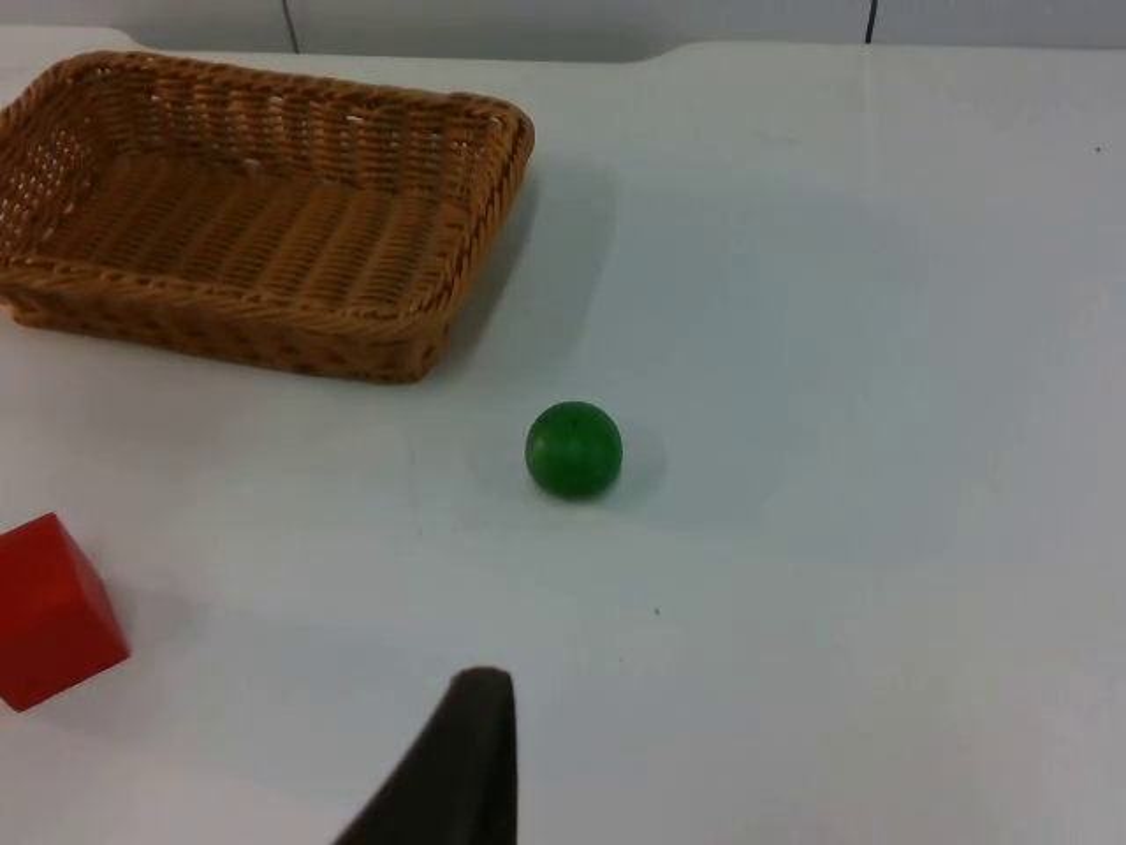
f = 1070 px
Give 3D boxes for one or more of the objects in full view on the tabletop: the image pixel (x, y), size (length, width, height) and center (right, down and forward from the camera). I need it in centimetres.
- green ball: [574, 449], [3.6, 3.6, 3.7], [0.5, 1.8, 46.8] cm

